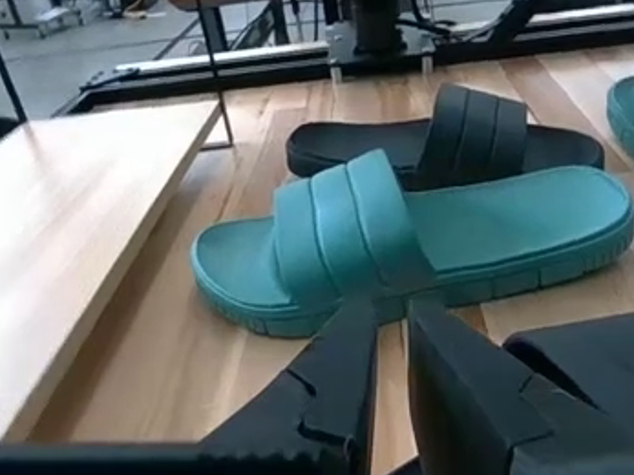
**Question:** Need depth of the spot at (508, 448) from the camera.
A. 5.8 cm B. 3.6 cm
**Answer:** A

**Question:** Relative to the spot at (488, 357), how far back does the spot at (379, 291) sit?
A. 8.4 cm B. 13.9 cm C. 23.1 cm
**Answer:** C

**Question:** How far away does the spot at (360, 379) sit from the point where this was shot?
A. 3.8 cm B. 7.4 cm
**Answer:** B

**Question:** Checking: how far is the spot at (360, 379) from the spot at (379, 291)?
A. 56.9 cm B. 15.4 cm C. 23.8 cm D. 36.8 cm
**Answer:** C

